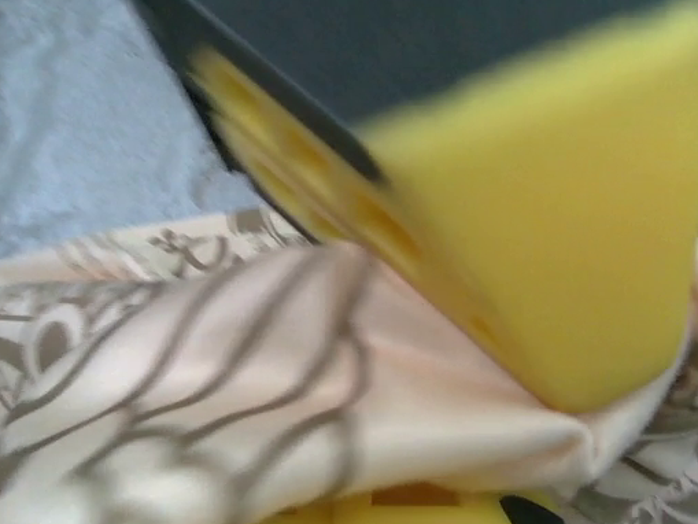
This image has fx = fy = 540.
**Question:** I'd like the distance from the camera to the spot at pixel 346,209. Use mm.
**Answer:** 62 mm

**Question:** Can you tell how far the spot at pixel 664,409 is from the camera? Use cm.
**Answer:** 7.5 cm

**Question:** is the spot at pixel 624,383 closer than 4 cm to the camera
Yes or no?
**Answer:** no

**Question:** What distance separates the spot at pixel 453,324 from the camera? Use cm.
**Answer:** 6.5 cm

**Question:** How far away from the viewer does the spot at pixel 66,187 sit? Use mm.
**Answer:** 259 mm

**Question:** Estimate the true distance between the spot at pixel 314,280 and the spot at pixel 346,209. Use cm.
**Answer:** 1.2 cm

